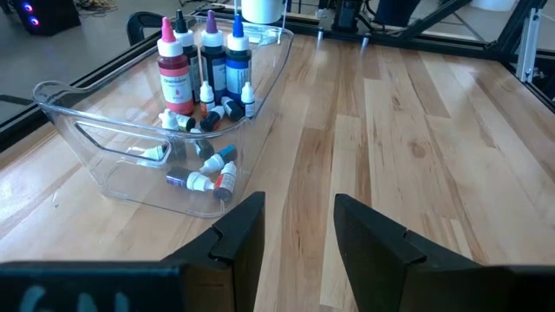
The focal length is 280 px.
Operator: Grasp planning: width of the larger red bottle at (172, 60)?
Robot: Approximately 3.4 cm.
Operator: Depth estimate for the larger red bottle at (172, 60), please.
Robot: Approximately 33.1 cm.
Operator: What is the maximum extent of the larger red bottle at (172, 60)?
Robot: Approximately 11.5 cm.
